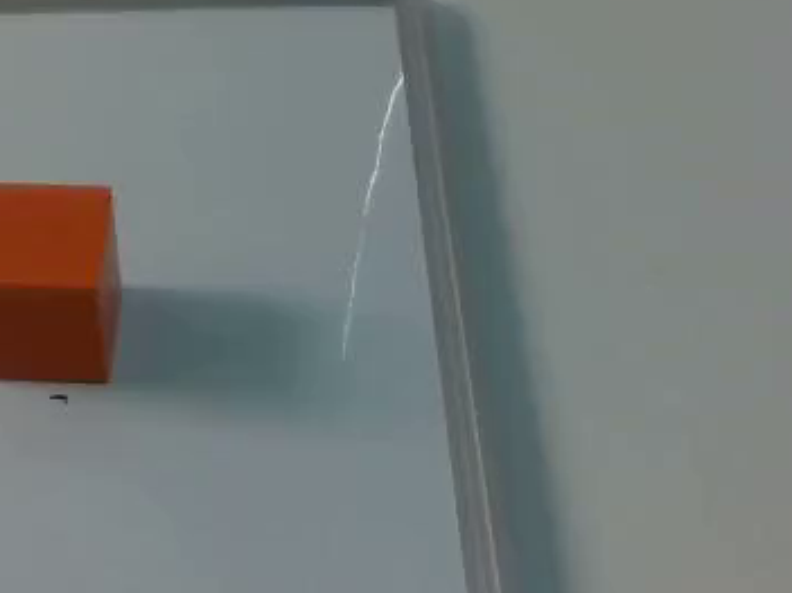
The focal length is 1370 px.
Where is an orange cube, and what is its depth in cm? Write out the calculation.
Position in the image: (34, 278)
Edge pixels: (36, 186), (36, 379)
Apparent size = 379 − 186 = 193 px
True size ≈ 6.7 cm
Depth = focal length × true size ÷ apparent size = 1370 × 6.7 ÷ 193 = 47.6 cm
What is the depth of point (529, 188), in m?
0.554
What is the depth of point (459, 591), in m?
0.429
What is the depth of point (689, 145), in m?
0.567
